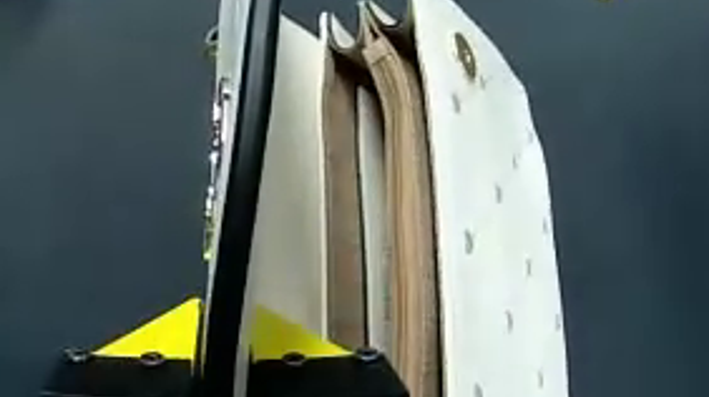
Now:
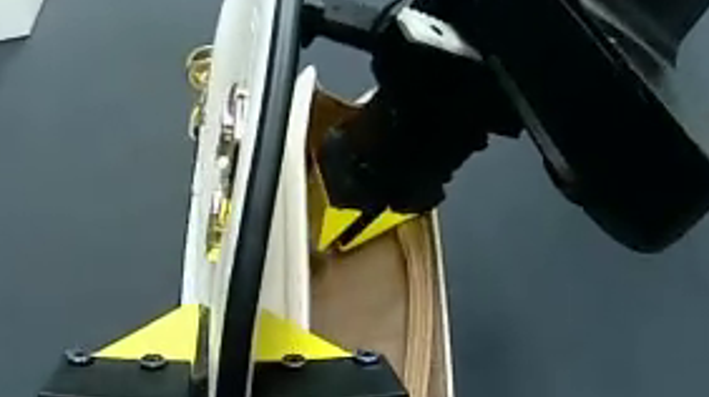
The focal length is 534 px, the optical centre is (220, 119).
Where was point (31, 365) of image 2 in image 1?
[101, 303]
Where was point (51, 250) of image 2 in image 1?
[114, 181]
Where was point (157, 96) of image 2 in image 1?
[210, 11]
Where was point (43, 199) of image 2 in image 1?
[102, 129]
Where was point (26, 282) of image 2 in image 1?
[91, 217]
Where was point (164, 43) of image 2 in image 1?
out of view
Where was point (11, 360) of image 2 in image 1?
[81, 300]
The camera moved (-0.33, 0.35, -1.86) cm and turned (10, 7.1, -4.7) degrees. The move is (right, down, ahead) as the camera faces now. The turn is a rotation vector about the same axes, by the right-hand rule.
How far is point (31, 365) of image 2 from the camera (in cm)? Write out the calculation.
Same point in image 1: (101, 303)
Lens distortion: too large to triangulate
Depth by eye ≈ 30.7 cm
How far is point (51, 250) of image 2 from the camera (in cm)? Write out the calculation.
Same point in image 1: (114, 181)
Lens distortion: too large to triangulate
Depth by eye ≈ 36.1 cm
